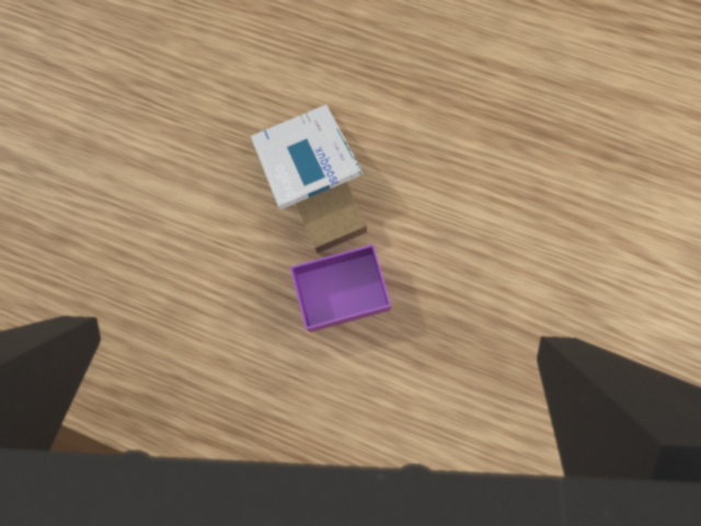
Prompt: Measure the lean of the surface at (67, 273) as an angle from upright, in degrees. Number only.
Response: 90

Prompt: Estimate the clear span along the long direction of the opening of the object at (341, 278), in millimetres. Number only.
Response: 65

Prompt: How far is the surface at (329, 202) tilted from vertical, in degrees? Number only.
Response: 90

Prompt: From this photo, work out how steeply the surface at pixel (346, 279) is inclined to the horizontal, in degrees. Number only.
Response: 0

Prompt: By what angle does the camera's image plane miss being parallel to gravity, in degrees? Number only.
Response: 78

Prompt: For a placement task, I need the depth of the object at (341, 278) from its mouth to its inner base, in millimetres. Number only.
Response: 26

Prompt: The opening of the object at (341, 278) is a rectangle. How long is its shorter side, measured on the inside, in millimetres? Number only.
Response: 47

